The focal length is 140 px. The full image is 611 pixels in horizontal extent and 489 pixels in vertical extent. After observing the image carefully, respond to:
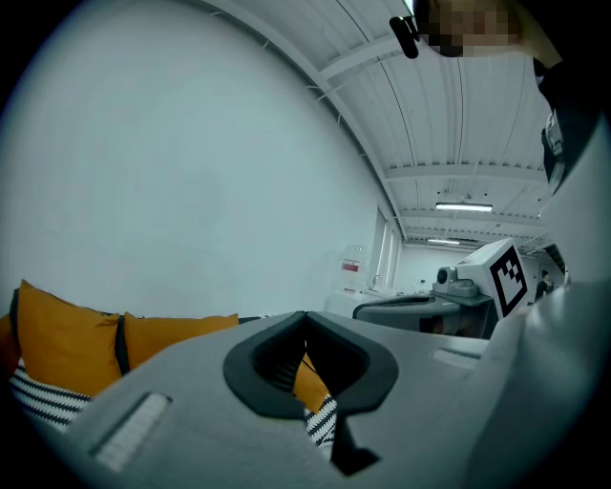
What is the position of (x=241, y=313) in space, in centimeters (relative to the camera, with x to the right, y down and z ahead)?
(-38.9, 43.4, 78.6)

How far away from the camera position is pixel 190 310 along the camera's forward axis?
581mm

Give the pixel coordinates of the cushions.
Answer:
(66, 334)

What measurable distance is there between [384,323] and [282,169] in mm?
1038

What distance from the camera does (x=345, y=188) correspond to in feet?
5.10

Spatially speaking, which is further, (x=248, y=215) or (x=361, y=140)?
(x=361, y=140)

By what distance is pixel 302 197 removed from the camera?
42.96 inches

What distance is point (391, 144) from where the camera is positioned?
1632mm

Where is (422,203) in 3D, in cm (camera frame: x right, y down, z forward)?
(279.2, -93.0, 277.7)

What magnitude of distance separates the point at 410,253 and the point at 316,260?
17.421 feet

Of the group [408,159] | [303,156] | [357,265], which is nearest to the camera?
[303,156]

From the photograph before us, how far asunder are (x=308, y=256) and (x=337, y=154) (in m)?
1.17

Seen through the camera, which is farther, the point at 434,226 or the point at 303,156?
the point at 434,226

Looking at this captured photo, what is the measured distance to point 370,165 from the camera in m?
2.15

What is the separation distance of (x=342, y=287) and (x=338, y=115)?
6.671 feet

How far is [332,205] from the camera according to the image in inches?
54.79

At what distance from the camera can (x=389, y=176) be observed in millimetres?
2137

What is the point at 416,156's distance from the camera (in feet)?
5.37
